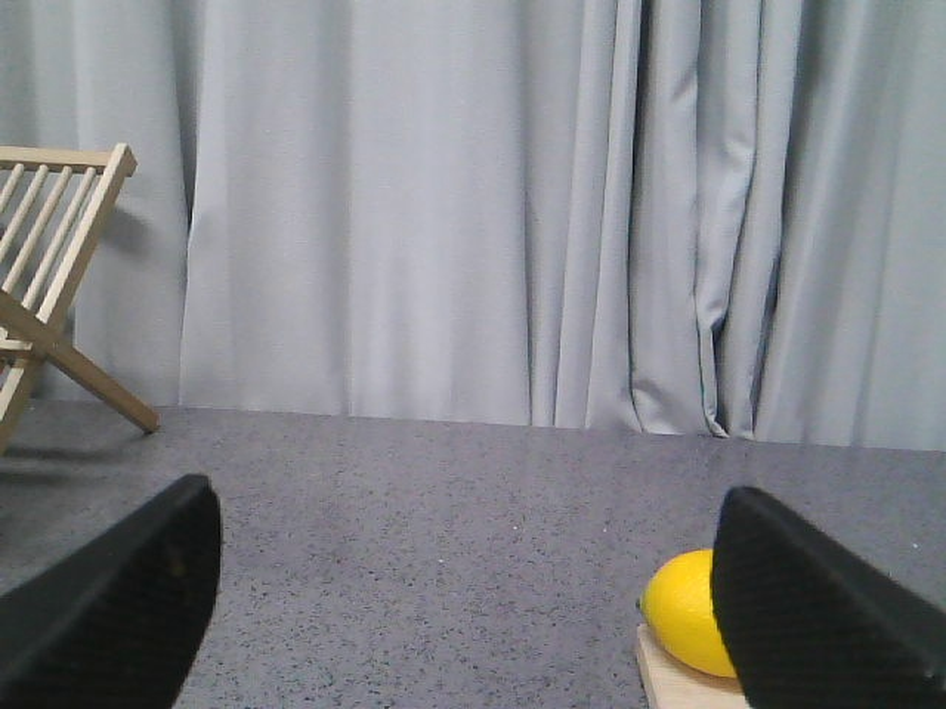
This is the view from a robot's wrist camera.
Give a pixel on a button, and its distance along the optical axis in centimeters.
I can't answer that: there isn't a button in the photo.
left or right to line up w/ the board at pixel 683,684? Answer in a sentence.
Horizontally, the board at pixel 683,684 is offset from the gripper to the right.
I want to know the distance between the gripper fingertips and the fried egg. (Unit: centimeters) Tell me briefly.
There isn't a fried egg in this view.
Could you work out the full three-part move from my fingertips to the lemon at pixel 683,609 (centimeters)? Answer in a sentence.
In the end effector's own frame, reaching the lemon at pixel 683,609 takes a move of 11.7 cm to the right, 21.1 cm down and 21.9 cm forward.
